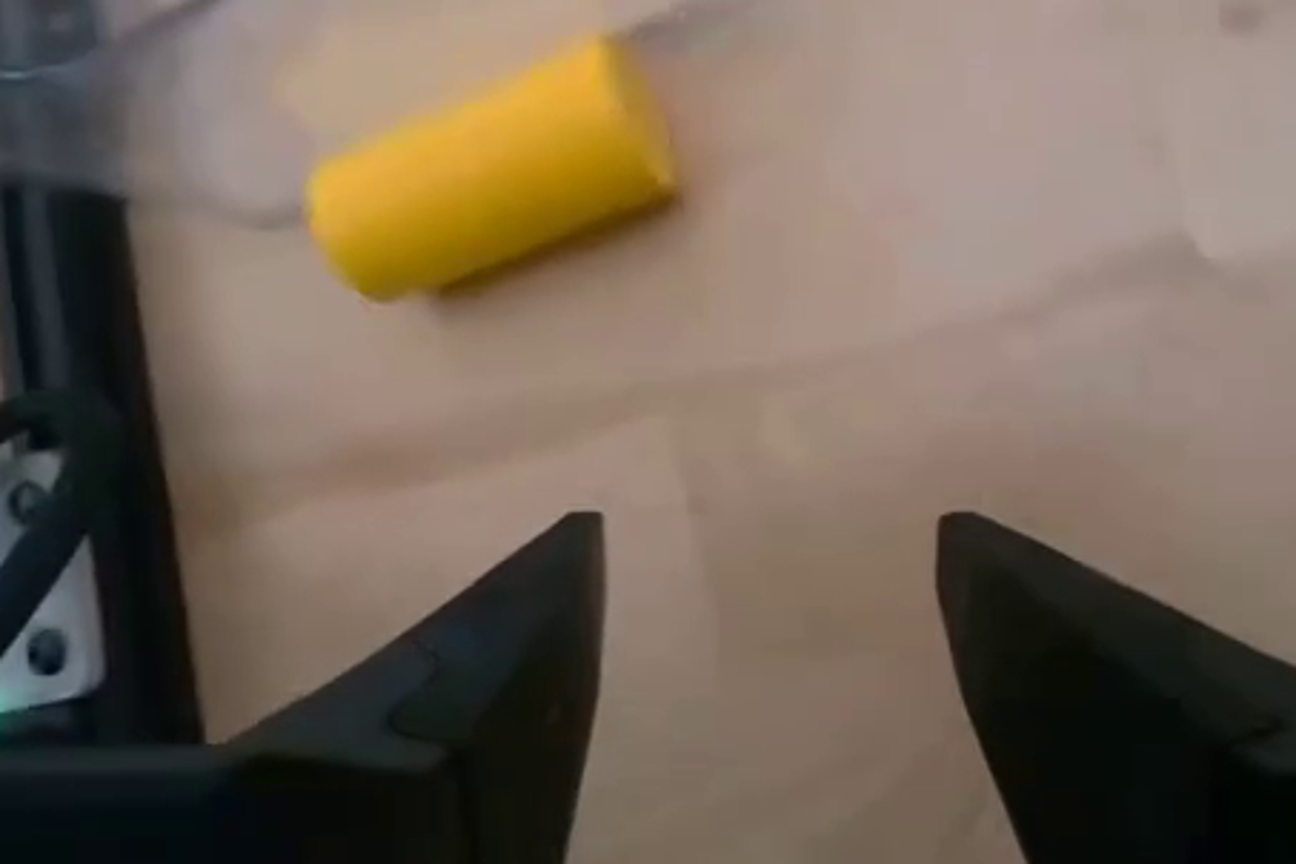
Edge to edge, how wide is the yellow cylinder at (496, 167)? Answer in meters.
0.028 meters.
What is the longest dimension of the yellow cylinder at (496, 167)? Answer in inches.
2.5 inches.
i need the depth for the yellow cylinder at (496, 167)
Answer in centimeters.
15.7 centimeters.
